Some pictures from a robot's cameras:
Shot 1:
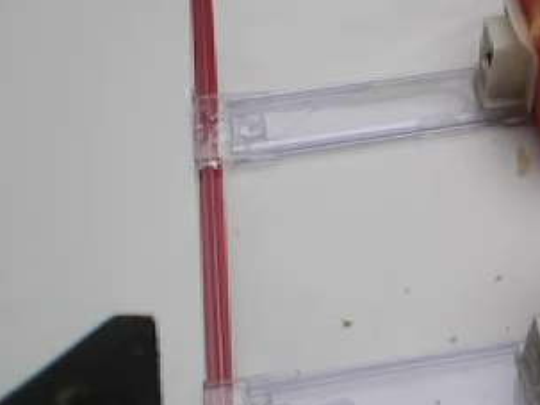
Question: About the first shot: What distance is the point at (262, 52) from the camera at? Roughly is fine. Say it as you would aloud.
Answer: Forty-three centimetres.

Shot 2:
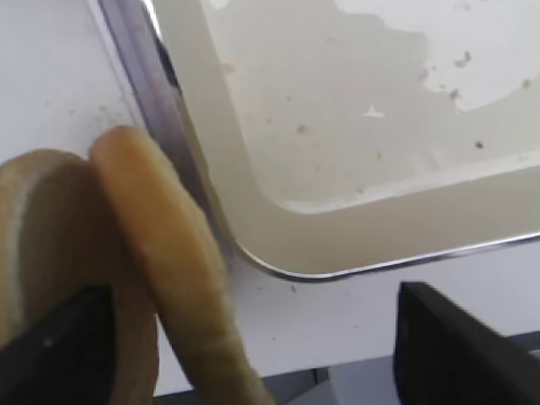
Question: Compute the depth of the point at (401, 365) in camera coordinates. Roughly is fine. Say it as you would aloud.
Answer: Eleven centimetres.

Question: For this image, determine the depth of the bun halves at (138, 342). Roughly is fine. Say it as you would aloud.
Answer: Sixteen centimetres.

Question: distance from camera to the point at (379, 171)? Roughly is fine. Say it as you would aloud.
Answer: Eighteen centimetres.

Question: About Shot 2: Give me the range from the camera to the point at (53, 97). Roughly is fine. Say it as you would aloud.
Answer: Seventeen centimetres.

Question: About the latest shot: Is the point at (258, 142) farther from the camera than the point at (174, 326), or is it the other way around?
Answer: The point at (258, 142).

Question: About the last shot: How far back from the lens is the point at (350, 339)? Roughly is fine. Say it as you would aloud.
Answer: Twenty-two centimetres.

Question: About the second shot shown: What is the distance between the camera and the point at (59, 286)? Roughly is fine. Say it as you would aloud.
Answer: Twelve centimetres.

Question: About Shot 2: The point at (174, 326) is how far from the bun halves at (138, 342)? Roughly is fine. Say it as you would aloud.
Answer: Six centimetres.

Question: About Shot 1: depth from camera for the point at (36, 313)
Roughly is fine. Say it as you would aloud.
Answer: Thirty-seven centimetres.

